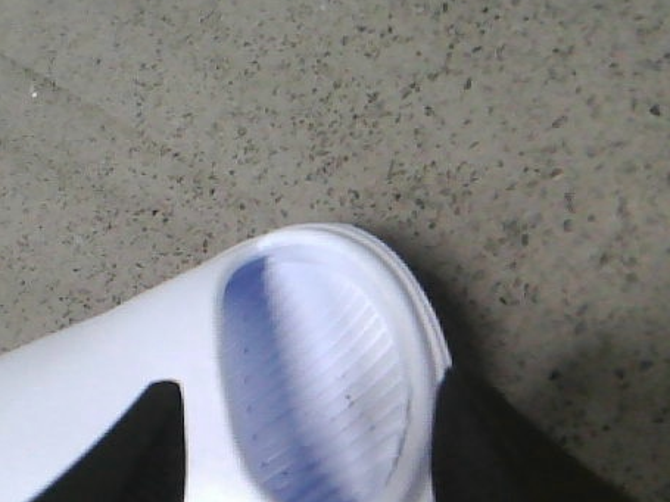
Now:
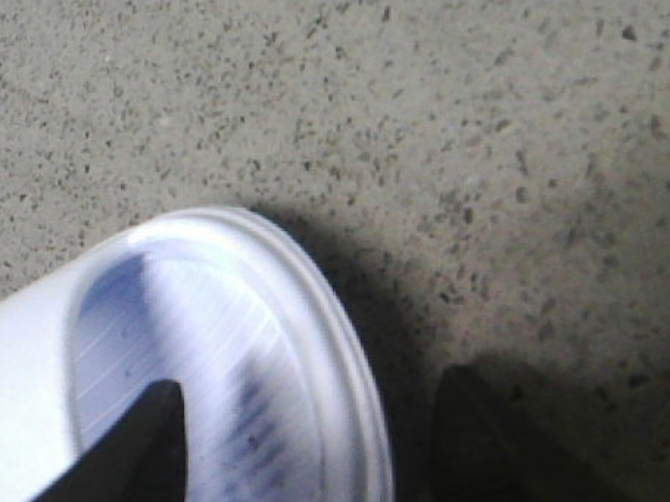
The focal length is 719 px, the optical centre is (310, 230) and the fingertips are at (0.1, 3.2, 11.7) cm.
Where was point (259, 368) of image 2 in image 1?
[358, 343]
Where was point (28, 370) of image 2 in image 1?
[188, 332]
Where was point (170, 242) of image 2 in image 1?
[291, 247]
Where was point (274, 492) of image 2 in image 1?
[365, 436]
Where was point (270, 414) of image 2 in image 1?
[366, 377]
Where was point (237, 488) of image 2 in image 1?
[336, 433]
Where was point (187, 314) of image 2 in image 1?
[301, 303]
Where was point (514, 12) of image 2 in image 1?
[569, 88]
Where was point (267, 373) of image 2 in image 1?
[364, 347]
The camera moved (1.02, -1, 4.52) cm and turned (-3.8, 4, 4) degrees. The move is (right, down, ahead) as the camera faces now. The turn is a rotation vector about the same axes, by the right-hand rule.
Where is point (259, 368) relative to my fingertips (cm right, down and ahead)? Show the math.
In image 1: (358, 343)
Lens distortion: small
Without the rotation = (358, 343) rotated by (3.8, -4, -4) degrees = (314, 293)
Shift in y = 293 - 368 = -75 px
Pixels from centre = 293 - 230 = 63 px
Depth = (focal length · move down - pixels from centre · move ahead) / shift = (719 · (-1) - 63 · 4.52) / (-75) = (-719 - 284.76) / (-75) = -1003.76 / (-75) = 13.4 cm
Right of the camera = (x - centre x) · depth / focal length = (259 - 310) · 13.4 / 719 = -1.0 cm
Down from the camera = (y - centre y) · depth / focal length = (368 - 230) · 13.4 / 719 = 2.6 cm
From the fingertips = (right, down, depth) - fingertips = (-1.0, 2.6, 13.4) - (0.1, 3.2, 11.7) = (-1.1, -0.6, 1.7) cm
Would closing now pinch that exact spot? no
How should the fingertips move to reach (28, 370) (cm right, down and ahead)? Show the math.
In image 1: (188, 332)
Lens distortion: small
Without the rotation = (188, 332) rotated by (3.8, -4, -4) degrees = (143, 295)
Shift in x = 143 - 28 = 115 px
Pixels from centre = 143 - 310 = -167 px
Depth = (focal length · move right - pixels from centre · move ahead) / shift = (719 · 1.02 - (-167) · 4.52) / 115 = (733.38 - (-754.84)) / 115 = 1488.22 / 115 = 12.9 cm
Right of the camera = (x - centre x) · depth / focal length = (28 - 310) · 12.9 / 719 = -5.1 cm
Down from the camera = (y - centre y) · depth / focal length = (370 - 230) · 12.9 / 719 = 2.5 cm
From the fingertips = (right, down, depth) - fingertips = (-5.1, 2.5, 12.9) - (0.1, 3.2, 11.7) = (-5.2, -0.7, 1.2) cm
Would closing now pinch that exact spot? no
